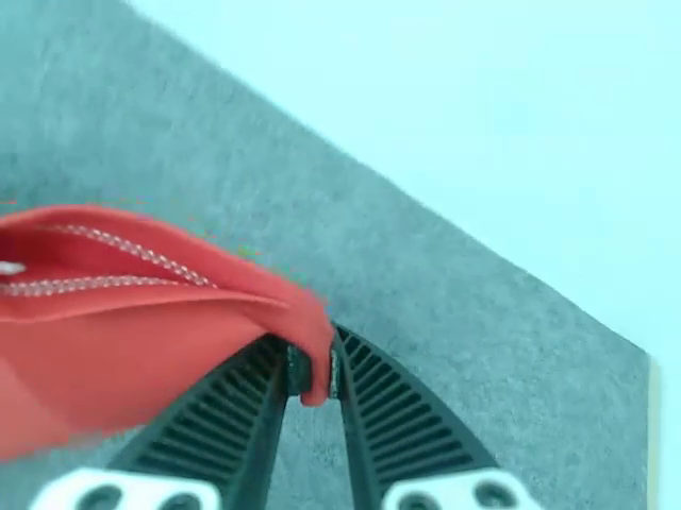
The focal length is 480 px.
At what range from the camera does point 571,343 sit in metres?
0.53

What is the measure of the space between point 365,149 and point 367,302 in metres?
0.15

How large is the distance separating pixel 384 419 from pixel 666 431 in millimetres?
589

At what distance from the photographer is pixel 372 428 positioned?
9.2cm

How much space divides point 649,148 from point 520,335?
0.22m

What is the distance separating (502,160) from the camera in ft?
1.41

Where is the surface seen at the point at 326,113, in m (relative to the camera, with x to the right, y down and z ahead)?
(-0.010, -0.132, 0.460)

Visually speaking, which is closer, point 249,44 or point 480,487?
point 480,487

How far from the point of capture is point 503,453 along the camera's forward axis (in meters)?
0.44

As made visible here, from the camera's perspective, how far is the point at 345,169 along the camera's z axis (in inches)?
19.14

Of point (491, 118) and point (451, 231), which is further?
point (451, 231)

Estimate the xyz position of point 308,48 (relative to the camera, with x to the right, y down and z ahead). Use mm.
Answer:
(-24, -172, 410)

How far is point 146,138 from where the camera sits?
408 millimetres

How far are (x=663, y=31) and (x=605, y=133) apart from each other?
83 millimetres

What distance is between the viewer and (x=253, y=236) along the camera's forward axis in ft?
1.36

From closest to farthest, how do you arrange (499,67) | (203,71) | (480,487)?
(480,487), (499,67), (203,71)

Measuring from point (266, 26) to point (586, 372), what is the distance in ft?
1.56

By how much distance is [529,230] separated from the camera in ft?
1.59

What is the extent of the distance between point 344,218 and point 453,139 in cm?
12.3

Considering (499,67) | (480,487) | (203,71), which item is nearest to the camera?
(480,487)

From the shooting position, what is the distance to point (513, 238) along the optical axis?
501 mm

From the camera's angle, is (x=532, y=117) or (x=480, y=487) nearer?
(x=480, y=487)

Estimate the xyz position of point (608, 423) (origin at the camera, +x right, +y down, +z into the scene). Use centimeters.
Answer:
(28.6, 18.2, 51.0)
